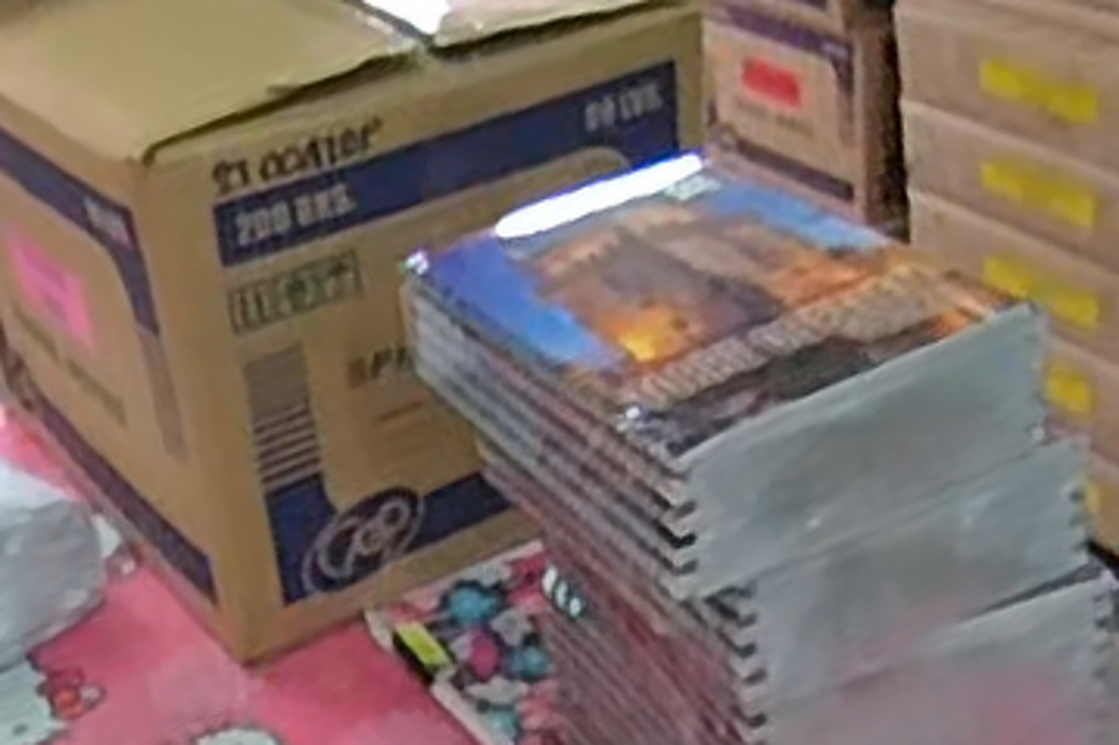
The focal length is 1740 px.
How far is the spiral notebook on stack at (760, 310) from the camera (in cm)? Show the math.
Endpoints: (450, 247), (1019, 451)
Real size ≈ 23.1 cm
Apparent size = √((1019 - 450)² + (451 - 247)²) = 604 px
Distance from the camera = focal length · real size / apparent size = 1740 · 23.1 / 604 = 66.5 cm
